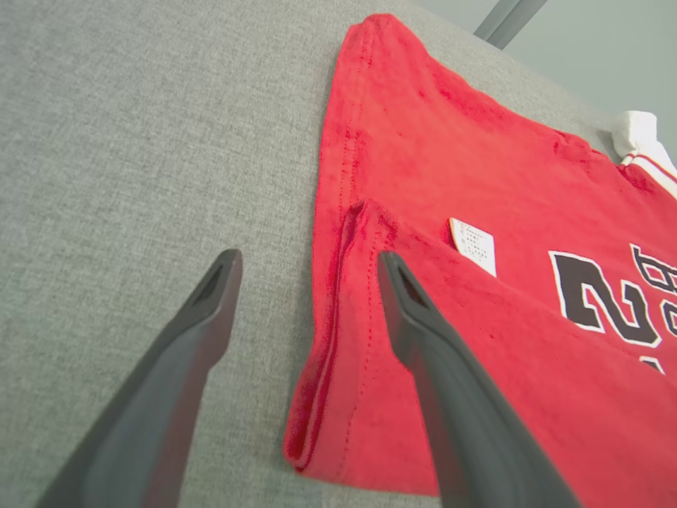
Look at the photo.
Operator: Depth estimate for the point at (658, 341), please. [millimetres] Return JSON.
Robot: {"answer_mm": 220}
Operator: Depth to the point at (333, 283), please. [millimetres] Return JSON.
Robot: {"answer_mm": 138}
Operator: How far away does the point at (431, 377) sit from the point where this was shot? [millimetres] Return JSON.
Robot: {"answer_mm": 74}
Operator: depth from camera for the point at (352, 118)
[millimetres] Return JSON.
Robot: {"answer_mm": 174}
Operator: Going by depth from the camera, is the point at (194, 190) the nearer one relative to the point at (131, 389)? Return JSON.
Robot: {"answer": false}
